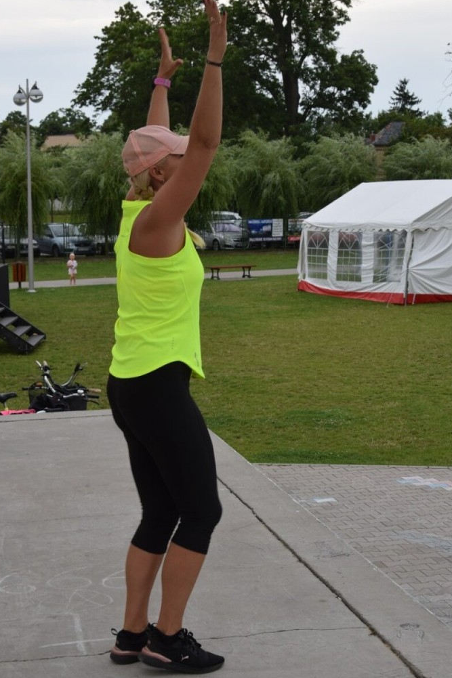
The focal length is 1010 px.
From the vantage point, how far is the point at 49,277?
34.1 metres

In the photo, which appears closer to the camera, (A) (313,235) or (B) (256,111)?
(A) (313,235)

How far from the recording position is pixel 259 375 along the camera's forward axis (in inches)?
550

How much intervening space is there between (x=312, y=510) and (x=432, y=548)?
3.44ft

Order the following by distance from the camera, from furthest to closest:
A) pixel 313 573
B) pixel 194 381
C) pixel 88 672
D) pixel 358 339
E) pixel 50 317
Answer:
pixel 50 317
pixel 358 339
pixel 194 381
pixel 313 573
pixel 88 672

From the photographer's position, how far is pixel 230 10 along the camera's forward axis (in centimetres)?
5845

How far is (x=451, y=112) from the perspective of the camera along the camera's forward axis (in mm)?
62078

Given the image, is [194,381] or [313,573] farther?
[194,381]

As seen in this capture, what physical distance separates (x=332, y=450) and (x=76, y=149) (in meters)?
34.8

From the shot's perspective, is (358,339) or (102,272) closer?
(358,339)

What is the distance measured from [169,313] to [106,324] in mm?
17184

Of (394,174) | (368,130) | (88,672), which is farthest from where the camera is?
(368,130)

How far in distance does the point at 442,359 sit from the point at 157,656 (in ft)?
40.9

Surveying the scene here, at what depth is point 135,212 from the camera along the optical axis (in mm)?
3372

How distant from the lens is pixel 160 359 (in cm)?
325

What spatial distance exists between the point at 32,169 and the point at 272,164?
43.8ft

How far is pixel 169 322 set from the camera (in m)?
3.27

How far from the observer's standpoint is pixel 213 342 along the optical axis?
695 inches

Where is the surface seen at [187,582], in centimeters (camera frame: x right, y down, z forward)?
(-13, 81, 335)

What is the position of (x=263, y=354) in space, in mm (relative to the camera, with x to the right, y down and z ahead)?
(606, 249, 16074)

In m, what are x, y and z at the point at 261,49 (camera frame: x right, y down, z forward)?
(2.07, -17.06, 58.85)

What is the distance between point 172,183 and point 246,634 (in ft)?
5.45

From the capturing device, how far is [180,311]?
3.29 m
